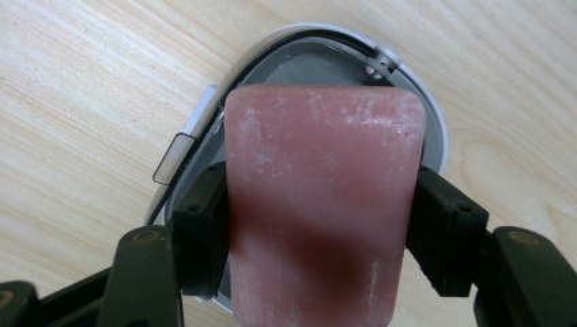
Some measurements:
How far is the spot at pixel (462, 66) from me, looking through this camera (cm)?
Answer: 14.7 centimetres
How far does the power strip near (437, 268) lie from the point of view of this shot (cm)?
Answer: I can't tell, because I don't see any power strip.
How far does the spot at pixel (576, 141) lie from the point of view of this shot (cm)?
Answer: 16.2 centimetres
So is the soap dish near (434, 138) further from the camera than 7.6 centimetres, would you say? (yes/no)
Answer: yes
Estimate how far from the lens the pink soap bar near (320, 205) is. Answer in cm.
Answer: 6.6 centimetres
